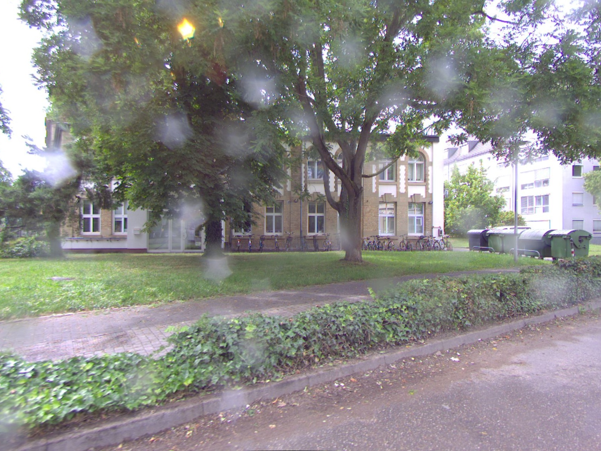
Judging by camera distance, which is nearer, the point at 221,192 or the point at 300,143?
the point at 300,143

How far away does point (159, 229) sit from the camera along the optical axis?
78.3 feet

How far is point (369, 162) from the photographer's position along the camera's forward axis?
2564 centimetres

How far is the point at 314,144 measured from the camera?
10.3 m

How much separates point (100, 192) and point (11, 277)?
11017mm

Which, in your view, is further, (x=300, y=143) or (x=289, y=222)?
(x=289, y=222)

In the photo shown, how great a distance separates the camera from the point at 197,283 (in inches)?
313

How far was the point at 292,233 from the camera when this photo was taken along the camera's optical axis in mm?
24927

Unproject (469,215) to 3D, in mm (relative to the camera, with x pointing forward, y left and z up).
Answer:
(40160, -18115, 972)

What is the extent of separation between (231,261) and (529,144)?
9.94 meters

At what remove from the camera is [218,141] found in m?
12.8

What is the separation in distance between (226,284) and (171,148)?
4.97 metres

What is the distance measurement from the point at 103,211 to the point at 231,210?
15.5 meters

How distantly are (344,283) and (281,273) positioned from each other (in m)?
1.98

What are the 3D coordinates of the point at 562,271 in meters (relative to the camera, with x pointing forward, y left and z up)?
(6.89, -4.80, -0.81)

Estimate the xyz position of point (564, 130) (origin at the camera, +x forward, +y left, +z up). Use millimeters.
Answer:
(6466, -4524, 1570)

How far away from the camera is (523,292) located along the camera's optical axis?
612cm

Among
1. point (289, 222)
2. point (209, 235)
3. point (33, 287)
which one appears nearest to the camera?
point (33, 287)

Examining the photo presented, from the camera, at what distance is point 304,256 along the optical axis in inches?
571

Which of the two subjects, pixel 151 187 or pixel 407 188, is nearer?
pixel 151 187

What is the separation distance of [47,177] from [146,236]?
6399 millimetres

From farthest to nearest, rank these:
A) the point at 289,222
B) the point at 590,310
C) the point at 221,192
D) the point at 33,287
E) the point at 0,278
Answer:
the point at 289,222, the point at 221,192, the point at 0,278, the point at 33,287, the point at 590,310

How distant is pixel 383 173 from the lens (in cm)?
2621
